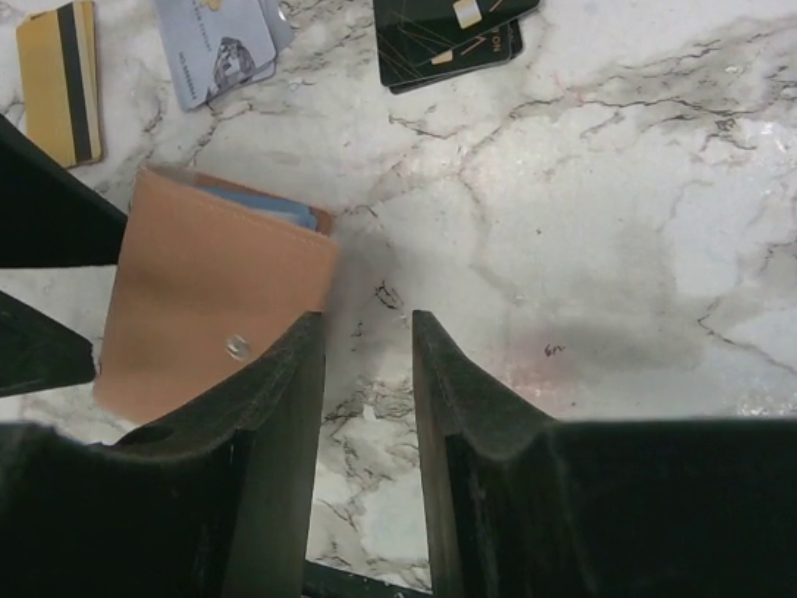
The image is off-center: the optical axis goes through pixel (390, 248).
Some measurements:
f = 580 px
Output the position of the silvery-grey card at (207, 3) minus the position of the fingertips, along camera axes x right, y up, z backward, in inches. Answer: -3.1, 5.3, -4.7
